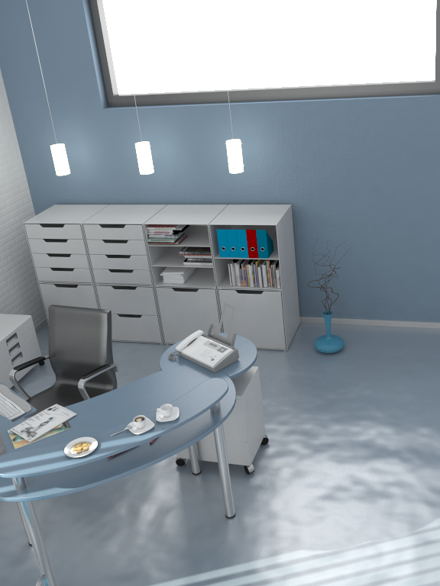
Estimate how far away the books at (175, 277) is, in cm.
597.4
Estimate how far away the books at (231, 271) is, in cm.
574.3
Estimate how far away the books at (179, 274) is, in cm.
596.8
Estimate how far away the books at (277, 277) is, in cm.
564.0
